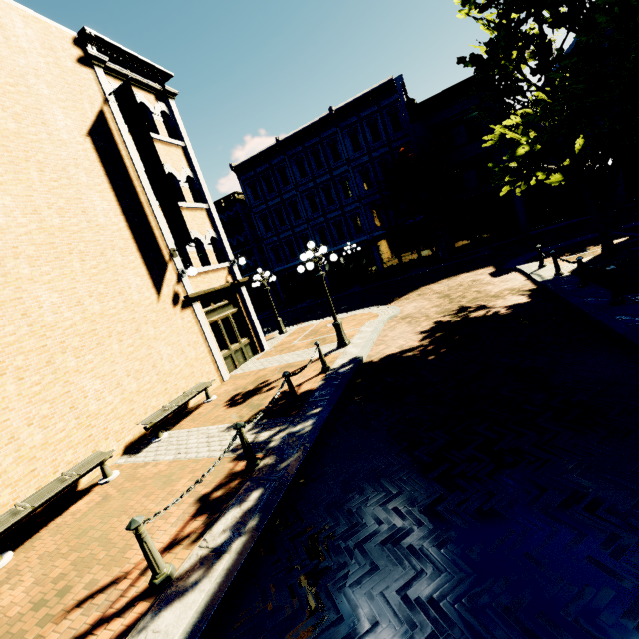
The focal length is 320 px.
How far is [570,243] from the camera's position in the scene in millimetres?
15375

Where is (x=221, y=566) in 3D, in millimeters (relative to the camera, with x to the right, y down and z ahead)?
(-1159, 2912, 3766)

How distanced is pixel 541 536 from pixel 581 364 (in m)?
3.69

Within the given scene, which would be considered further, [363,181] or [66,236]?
[363,181]

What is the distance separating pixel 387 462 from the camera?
4.76m

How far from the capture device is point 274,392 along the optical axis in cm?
890

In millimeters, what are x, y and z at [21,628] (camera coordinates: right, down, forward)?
(-3649, 3784, 3912)

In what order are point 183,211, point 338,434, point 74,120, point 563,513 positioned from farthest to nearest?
1. point 183,211
2. point 74,120
3. point 338,434
4. point 563,513

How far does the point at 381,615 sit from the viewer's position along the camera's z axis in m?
2.85

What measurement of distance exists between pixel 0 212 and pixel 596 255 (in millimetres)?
17463

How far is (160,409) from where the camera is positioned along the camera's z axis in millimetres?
8859

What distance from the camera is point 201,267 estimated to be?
39.9 ft

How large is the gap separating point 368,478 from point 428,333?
6.06 meters

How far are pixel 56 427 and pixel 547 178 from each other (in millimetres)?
27895

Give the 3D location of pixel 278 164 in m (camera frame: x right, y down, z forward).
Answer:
(-3.59, -13.44, 27.66)

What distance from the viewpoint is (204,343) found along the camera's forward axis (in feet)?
37.3

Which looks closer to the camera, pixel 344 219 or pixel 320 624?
pixel 320 624

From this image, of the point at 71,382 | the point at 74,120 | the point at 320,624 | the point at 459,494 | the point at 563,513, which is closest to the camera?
the point at 320,624

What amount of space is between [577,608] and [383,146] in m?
27.0

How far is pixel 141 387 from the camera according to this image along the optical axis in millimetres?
8945

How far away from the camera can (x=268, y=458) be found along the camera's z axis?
5688 millimetres

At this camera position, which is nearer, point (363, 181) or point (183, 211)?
point (183, 211)

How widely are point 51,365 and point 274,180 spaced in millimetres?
24916
